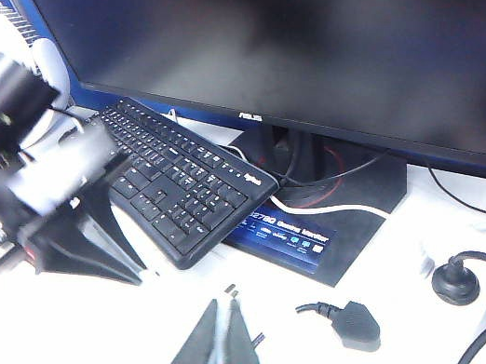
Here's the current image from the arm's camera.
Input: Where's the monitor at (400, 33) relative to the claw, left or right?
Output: Right.
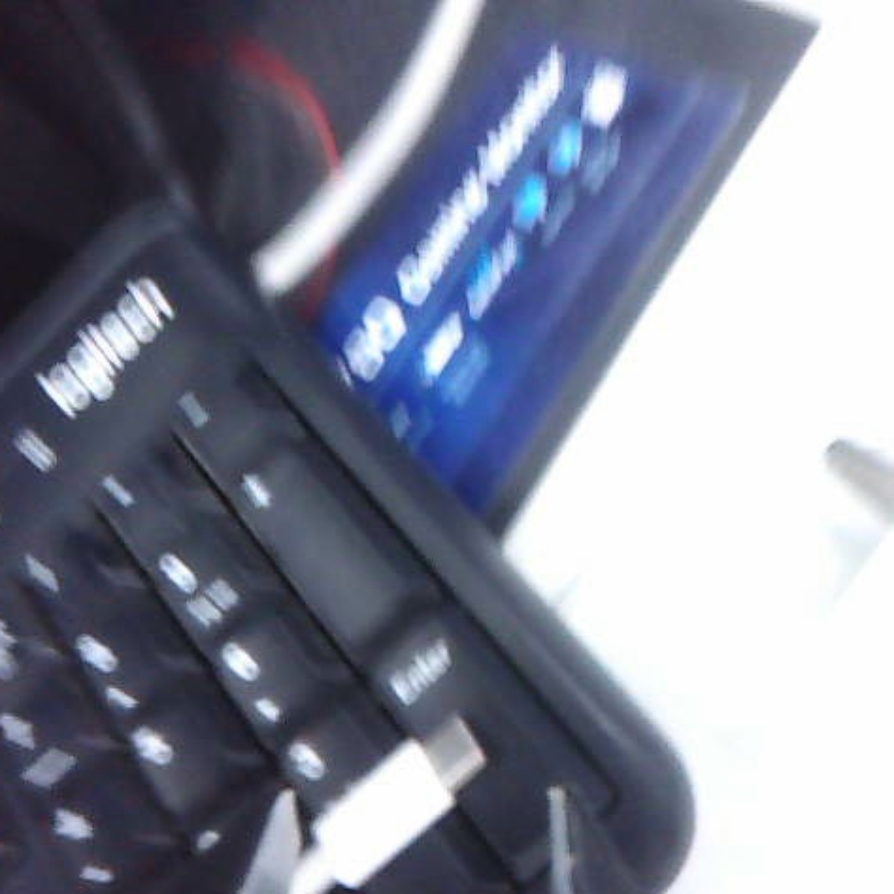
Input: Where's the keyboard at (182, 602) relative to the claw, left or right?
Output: Left.
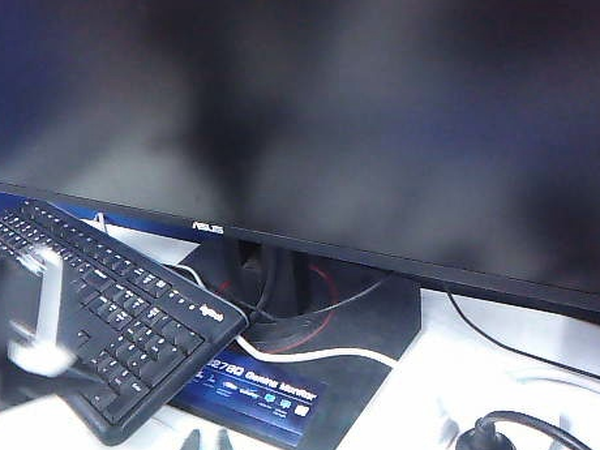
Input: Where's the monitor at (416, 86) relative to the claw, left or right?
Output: Right.
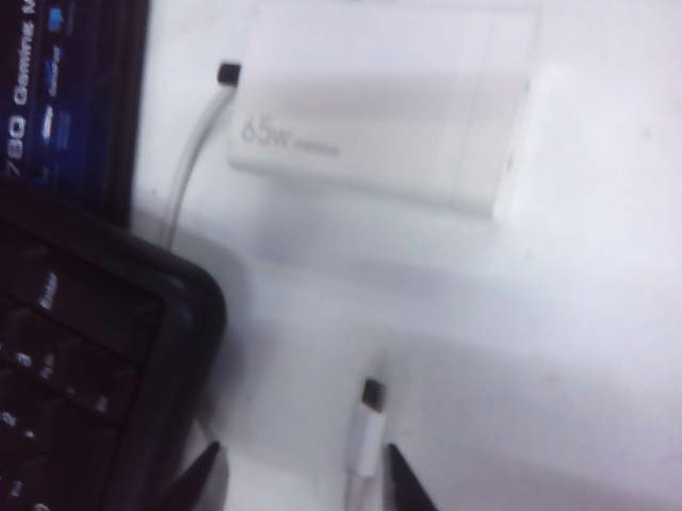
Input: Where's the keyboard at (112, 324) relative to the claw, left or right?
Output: Left.
